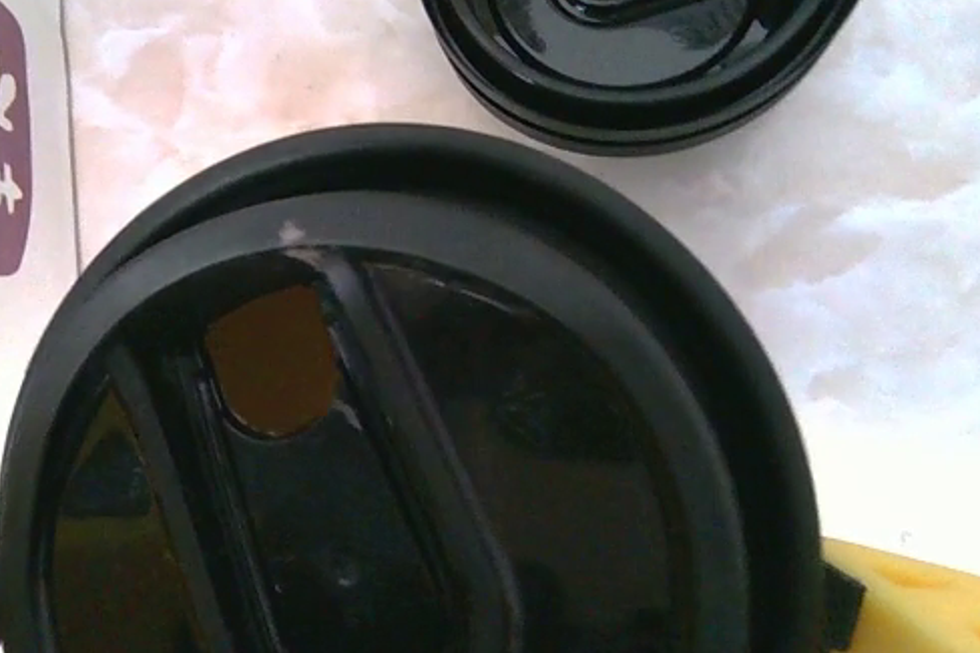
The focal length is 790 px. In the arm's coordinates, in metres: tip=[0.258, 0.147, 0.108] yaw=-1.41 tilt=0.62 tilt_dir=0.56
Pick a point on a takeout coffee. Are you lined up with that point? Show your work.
Takeout coffee: pixel (406, 455)
Going straight down, the gripper lands at: (381, 578)
Gap right in the image ~ 0.006 m
Gap up in the image ~ 0.015 m
Image right, in the arm's axes = (cos(yaw), sin(yaw)) = (cos(-1.41), sin(-1.41)) = (0.160, -0.987)
Image up, in the arm's axes = (-sin(yaw), cos(yaw)) = (0.987, 0.160)
Move = gap right * image right + gap up * image up = 0.006 * (0.160, -0.987) + 0.015 * (0.987, 0.160) = (0.016, -0.004) m
Target = tip + move = (0.258, 0.147) + (0.016, -0.004) = (0.274, 0.143) m
Distance to move = sqrt(0.016**2 + (-0.004)**2) = 0.016 m
Lined up (within 0.02 m)? 0.016 < 0.02, so yes
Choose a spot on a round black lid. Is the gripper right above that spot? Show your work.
Round black lid: pixel (597, 394)
Going straight down, the gripper lands at: (381, 578)
Gap right in the image ~ 0.025 m
Gap up in the image ~ 0.022 m
Image right, in the arm's axes = (cos(yaw), sin(yaw)) = (cos(-1.41), sin(-1.41)) = (0.160, -0.987)
Image up, in the arm's axes = (-sin(yaw), cos(yaw)) = (0.987, 0.160)
Move = gap right * image right + gap up * image up = 0.025 * (0.160, -0.987) + 0.022 * (0.987, 0.160) = (0.026, -0.021) m
Target = tip + move = (0.258, 0.147) + (0.026, -0.021) = (0.284, 0.126) m
Distance to move = sqrt(0.026**2 + (-0.021)**2) = 0.033 m
Lined up (within 0.02 m)? 0.033 >= 0.02, so no
